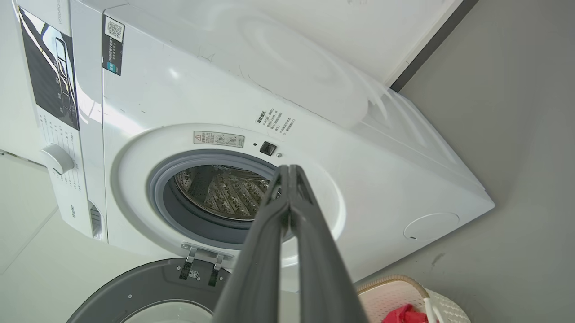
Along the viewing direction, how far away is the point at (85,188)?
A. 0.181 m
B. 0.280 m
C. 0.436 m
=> C
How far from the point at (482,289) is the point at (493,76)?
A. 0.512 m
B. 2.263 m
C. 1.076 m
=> A
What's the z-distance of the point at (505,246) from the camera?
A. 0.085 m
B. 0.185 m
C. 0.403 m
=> C
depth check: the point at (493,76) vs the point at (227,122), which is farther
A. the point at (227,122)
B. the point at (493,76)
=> B
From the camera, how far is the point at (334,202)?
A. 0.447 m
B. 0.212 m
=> A
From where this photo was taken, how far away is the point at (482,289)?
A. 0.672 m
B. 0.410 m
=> B
